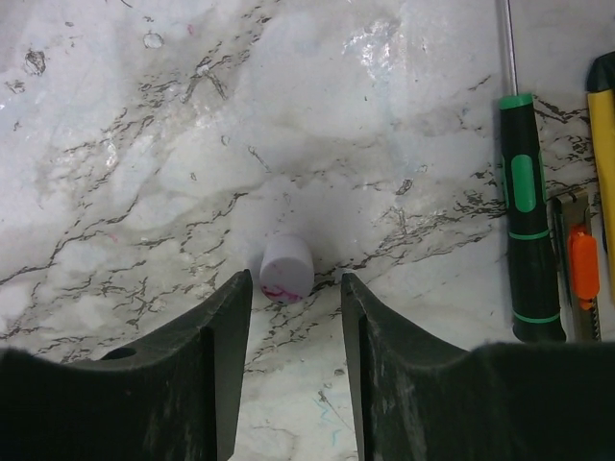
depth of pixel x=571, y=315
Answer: roughly 6.3 inches
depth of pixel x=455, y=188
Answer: roughly 5.7 inches
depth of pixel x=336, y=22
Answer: roughly 4.9 inches
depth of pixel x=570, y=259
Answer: roughly 5.7 inches
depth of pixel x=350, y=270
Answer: roughly 6.2 inches
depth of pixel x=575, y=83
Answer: roughly 5.2 inches
